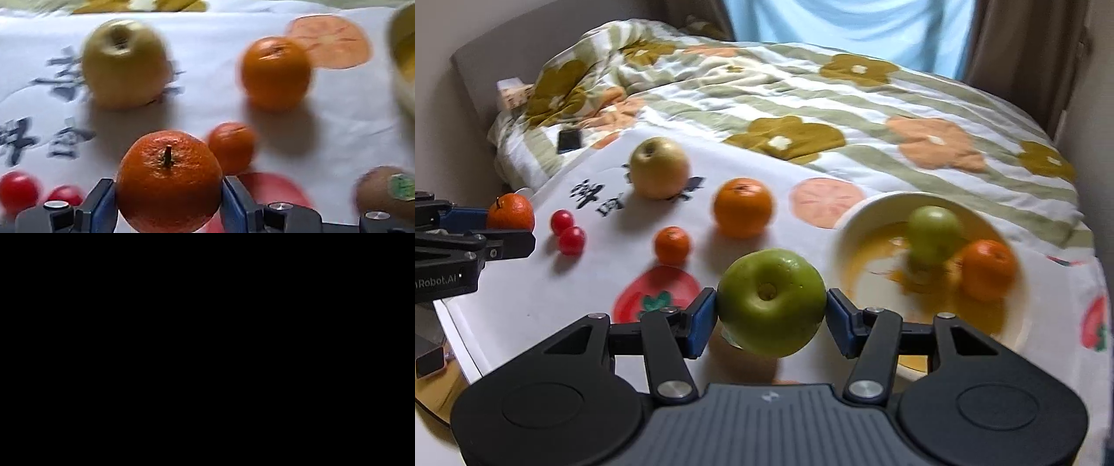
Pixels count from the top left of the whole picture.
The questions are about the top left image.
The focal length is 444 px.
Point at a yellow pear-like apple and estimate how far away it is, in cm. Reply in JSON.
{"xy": [126, 64], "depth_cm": 32.0}
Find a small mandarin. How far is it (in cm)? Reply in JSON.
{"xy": [233, 147], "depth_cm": 29.1}
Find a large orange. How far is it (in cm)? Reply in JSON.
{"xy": [275, 71], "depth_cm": 31.8}
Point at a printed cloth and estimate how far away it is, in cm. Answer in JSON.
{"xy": [344, 120], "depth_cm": 33.1}
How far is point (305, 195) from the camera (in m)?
0.286
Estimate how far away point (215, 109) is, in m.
0.347
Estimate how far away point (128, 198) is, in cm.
13.6
